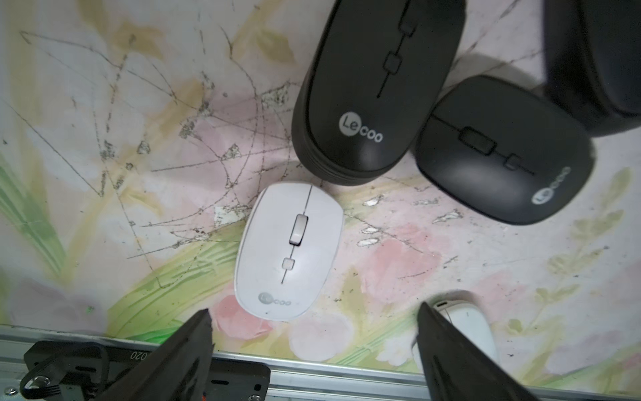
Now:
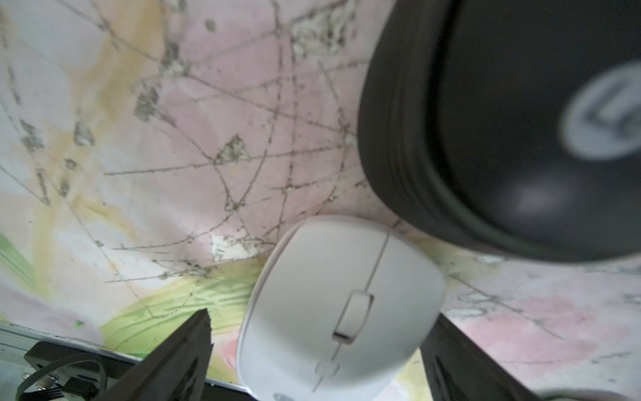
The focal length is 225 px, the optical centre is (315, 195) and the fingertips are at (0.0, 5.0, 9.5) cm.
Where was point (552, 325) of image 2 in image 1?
[413, 243]
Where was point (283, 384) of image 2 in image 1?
[264, 284]
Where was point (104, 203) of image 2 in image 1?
[145, 190]
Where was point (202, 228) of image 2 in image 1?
[210, 202]
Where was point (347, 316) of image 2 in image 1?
[295, 230]
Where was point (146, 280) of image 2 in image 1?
[162, 250]
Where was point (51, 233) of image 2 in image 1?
[96, 219]
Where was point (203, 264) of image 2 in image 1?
[207, 230]
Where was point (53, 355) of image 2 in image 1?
[53, 348]
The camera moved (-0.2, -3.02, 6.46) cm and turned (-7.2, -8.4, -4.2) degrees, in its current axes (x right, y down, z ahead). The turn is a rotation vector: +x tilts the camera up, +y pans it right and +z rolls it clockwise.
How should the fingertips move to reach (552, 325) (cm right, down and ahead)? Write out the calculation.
Same point in image 1: (413, 243)
Lens distortion: small
Corrected for the turn = (413, 243) rotated by (7.2, 8.4, 4.2) degrees = (449, 225)
Disparity in x = 449 − 552 = -103 px
Pixels from centre = 449 − 315 = 134 px
Depth = (focal length × move right − pixels from centre × move ahead) / disparity = (225 × (-0.2) − 134 × 6.46) / (-103) = (-45 − 865.64) / (-103) = -910.64 / (-103) = 8.8 cm
Right of the camera ≈ 9.3 cm
Down from the camera ≈ 4.8 cm
From the fingertips = (right, down, depth) − fingertips = (9.3, 4.8, 8.8) − (0.0, 5.0, 9.5) = (9.3, -0.2, -0.7) cm
Between the fingers? no
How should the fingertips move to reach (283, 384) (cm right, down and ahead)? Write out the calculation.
Same point in image 1: (264, 284)
Lens distortion: small
Corrected for the turn = (264, 284) rotated by (7.2, 8.4, 4.2) degrees = (294, 249)
Disparity in y = 249 − 384 = -135 px
Pixels from centre = 249 − 195 = 54 px
Depth = (focal length × move down − pixels from centre × move ahead) / disparity = (225 × (-3.02) − 54 × 6.46) / (-135) = (-679.5 − 348.84) / (-135) = -1028.34 / (-135) = 7.6 cm
Right of the camera ≈ -1.1 cm
Down from the camera ≈ 6.0 cm
From the fingertips = (right, down, depth) − fingertips = (-1.1, 6.0, 7.6) − (0.0, 5.0, 9.5) = (-1.1, 1.0, -1.9) cm
Between the fingers? yes
